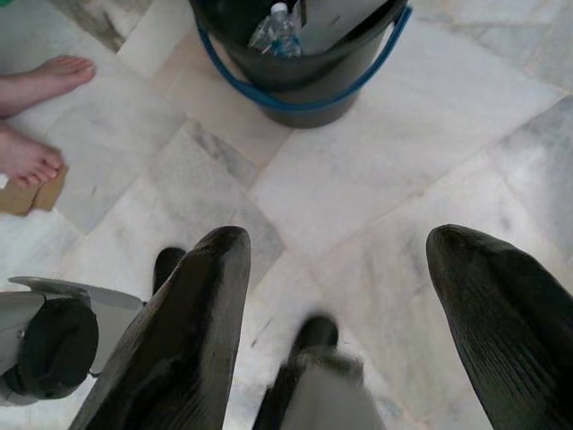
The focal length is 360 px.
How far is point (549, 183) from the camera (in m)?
0.649
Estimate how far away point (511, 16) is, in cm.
69.5
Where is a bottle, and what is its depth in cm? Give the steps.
Location: (285, 45)
Edges: (268, 31), (293, 28)
Size in the image = √((293 − 268)² + (31 − 28)²) = 25 px
Physical size ≈ 4.7 cm
Depth = focal length × physical size ÷ size in the image = 360 × 4.7 ÷ 25 = 67.7 cm
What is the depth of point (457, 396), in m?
0.613
